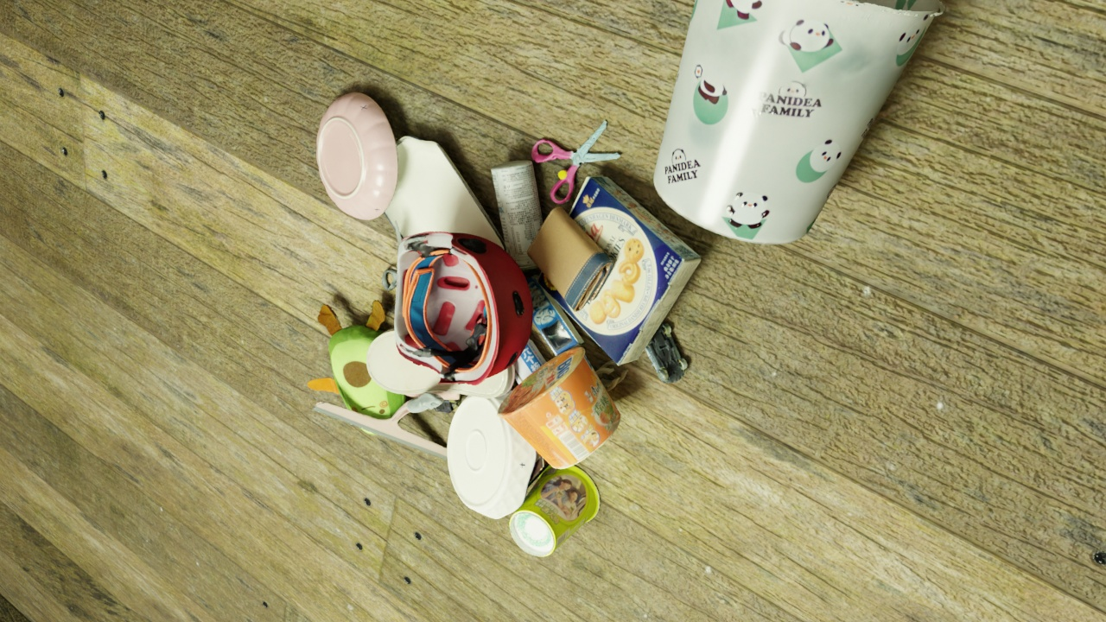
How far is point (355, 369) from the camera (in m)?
1.298
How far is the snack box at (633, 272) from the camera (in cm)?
104.4
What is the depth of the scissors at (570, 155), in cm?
105.8
